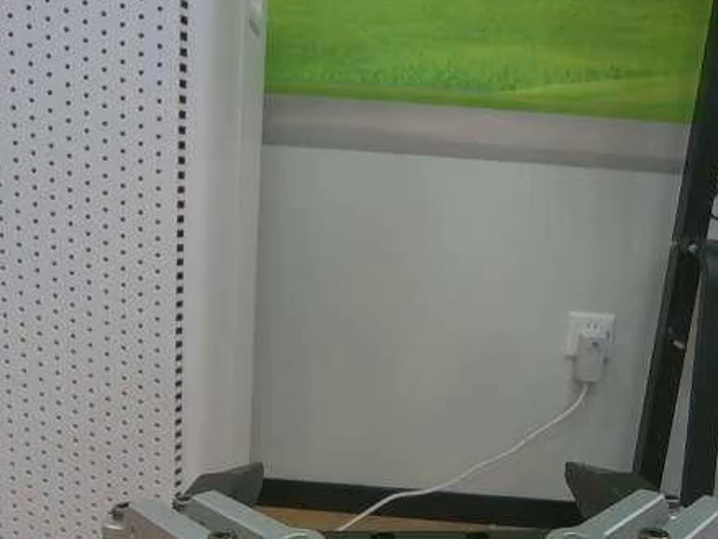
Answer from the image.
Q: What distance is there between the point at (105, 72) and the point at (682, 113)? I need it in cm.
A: Approx. 92.7 cm.
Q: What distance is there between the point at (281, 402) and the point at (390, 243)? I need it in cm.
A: Approx. 36.4 cm.
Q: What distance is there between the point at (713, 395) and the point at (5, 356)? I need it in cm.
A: Approx. 90.1 cm.
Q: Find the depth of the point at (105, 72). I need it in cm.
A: Approx. 61.9 cm.
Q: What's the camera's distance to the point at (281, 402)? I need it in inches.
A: Approx. 47.8 in.
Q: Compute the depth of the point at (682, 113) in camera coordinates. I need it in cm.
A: Approx. 110.4 cm.
